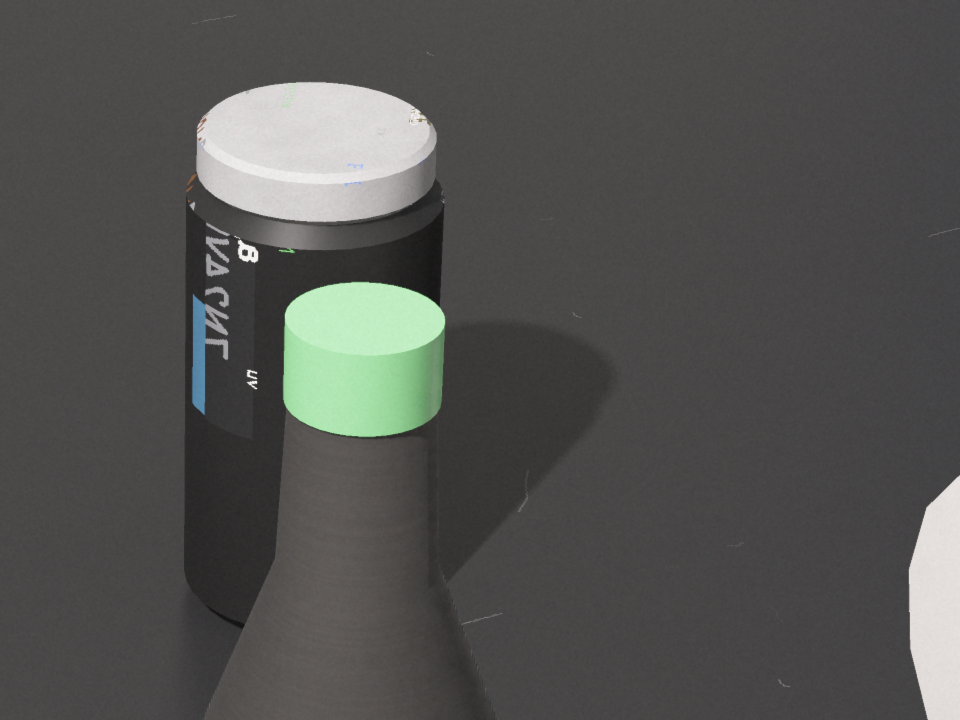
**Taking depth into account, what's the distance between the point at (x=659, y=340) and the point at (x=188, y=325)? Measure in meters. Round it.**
approximately 0.24 meters

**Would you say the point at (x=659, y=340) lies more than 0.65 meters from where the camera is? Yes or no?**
yes

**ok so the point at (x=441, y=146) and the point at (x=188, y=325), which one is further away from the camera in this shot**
the point at (x=441, y=146)

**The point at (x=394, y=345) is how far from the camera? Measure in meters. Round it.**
approximately 0.63 meters

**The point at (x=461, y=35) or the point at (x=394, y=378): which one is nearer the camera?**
the point at (x=394, y=378)

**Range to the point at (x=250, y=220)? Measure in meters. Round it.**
approximately 0.91 meters

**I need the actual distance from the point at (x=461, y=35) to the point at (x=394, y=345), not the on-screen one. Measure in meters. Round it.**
approximately 0.75 meters

